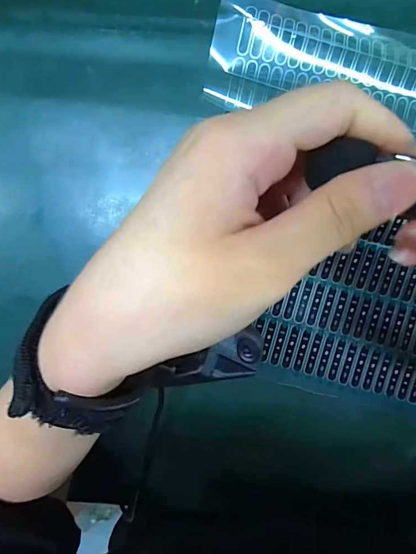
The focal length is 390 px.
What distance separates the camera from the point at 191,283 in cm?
9.8

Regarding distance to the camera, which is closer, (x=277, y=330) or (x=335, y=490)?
(x=277, y=330)

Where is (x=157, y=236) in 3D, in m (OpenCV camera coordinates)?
(-0.013, -0.011, 0.099)

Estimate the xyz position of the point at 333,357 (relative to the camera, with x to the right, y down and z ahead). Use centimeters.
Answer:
(9.5, 6.0, 29.7)

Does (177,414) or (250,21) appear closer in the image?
(250,21)

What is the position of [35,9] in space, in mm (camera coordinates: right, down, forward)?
(-125, -194, 262)

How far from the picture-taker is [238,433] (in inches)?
13.32

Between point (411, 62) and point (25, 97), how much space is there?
27.6cm

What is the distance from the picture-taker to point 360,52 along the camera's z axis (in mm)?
242

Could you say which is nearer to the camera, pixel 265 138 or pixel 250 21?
pixel 265 138

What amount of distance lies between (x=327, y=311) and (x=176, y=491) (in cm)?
18.6

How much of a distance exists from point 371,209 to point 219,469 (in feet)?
0.969

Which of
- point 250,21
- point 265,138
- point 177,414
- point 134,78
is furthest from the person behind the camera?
point 177,414

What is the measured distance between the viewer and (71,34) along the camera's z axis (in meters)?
0.265

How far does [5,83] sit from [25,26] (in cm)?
4.3

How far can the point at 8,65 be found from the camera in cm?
26.9

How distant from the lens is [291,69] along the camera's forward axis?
0.250 meters

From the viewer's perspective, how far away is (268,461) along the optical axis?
1.115 feet

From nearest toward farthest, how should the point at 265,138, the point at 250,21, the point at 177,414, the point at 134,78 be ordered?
the point at 265,138 → the point at 250,21 → the point at 134,78 → the point at 177,414

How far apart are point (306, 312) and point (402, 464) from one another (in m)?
0.140

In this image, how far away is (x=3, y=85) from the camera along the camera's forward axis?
0.272 meters

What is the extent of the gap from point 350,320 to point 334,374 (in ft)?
0.142

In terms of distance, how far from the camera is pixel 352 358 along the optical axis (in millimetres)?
296
